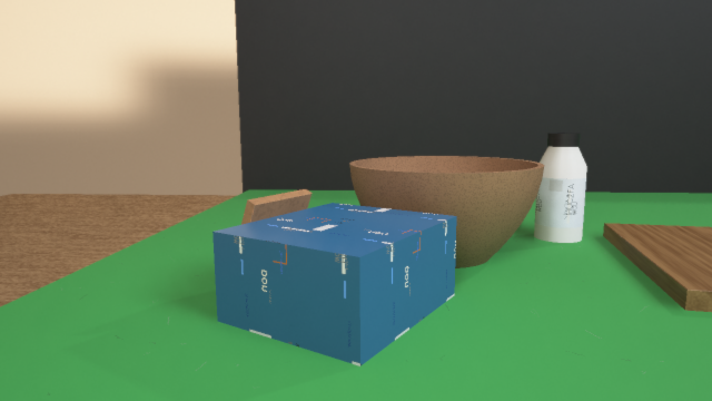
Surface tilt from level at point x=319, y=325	90 degrees
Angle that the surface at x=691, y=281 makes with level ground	0 degrees
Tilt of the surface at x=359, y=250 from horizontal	1 degree
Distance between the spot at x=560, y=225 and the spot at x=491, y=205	16.0 centimeters
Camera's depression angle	9 degrees
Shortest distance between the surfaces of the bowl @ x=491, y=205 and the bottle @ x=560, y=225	4.1 centimeters
